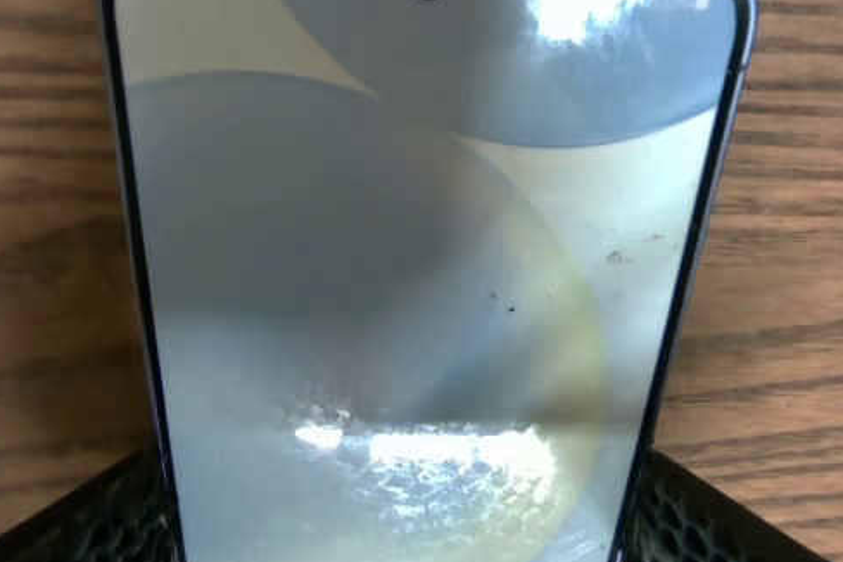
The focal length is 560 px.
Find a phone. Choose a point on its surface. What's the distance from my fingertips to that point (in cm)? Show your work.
Where the fingertips would meet: at (401, 476), depth ≈ 9.5 cm
Phone: at (424, 139), depth ≈ 6.8 cm
Forward = object depth - fingertip depth = 6.8 - 9.5 = -2.7 cm
Right of the fingertips ≈ 0.3 cm
Down from the fingertips ≈ -5.0 cm
Total distance = sqrt(forward^2 + right^2 + down^2) = sqrt((-2.7)^2 + 0.3^2 + (-5.0)^2) = 5.7 cm
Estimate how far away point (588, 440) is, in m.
0.08
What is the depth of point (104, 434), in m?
0.10
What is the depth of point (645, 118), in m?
0.07
